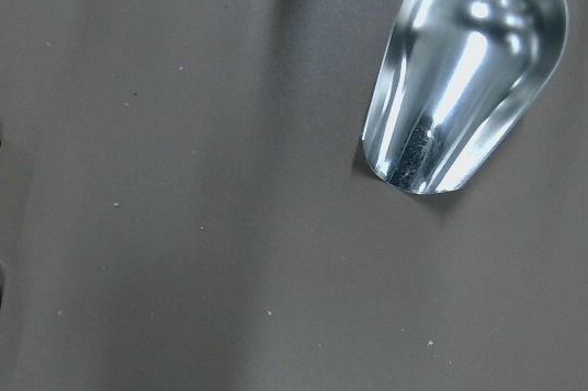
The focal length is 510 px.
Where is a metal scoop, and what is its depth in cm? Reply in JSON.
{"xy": [475, 48], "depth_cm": 30.5}
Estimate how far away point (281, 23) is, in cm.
33.1
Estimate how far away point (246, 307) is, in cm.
31.9
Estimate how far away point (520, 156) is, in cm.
33.0
